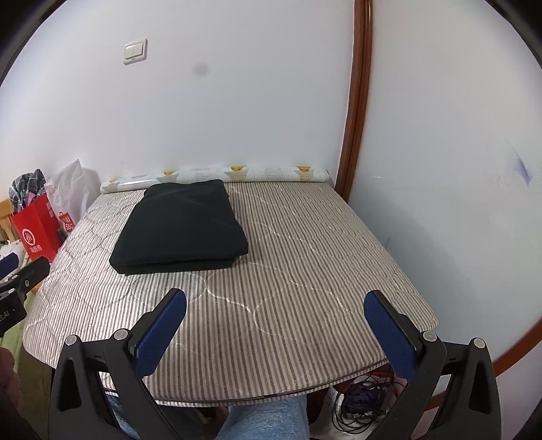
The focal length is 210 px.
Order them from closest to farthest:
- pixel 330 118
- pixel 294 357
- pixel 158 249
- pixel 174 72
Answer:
1. pixel 294 357
2. pixel 158 249
3. pixel 174 72
4. pixel 330 118

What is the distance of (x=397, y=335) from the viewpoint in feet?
0.232

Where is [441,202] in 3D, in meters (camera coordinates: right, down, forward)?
(0.359, -0.065, 0.361)

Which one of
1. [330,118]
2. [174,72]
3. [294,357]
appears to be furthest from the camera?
[330,118]

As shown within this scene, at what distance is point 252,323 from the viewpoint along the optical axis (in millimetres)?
260

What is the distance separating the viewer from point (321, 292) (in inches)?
12.38

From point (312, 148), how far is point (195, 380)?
66.1cm

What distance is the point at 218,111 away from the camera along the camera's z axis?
1.685ft

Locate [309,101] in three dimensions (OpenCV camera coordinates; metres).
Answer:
(0.087, -0.392, 0.536)

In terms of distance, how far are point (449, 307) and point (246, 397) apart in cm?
45.1

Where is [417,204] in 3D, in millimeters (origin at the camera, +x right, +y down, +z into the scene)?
(341, -70, 438)

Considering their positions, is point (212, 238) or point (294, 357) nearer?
point (294, 357)

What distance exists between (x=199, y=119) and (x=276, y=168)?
28.5 cm

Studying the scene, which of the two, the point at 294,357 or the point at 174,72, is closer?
the point at 294,357

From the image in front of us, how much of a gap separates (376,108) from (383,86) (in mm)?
75

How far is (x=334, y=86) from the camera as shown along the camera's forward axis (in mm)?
509

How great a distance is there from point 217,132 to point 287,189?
273mm

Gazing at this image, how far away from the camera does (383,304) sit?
0.088 meters

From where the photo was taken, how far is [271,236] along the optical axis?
0.408 m

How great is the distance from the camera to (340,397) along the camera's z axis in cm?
41.4

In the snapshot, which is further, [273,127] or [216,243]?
[273,127]

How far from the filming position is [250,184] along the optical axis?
1.941ft

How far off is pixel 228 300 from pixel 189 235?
0.135 m
